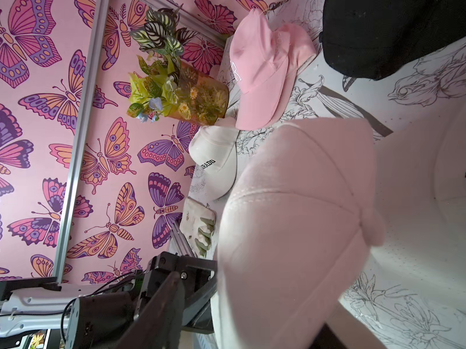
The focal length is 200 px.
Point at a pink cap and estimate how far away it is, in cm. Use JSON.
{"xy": [259, 45], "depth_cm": 35.0}
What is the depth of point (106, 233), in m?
0.771
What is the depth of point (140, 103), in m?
0.558
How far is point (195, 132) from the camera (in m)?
0.834
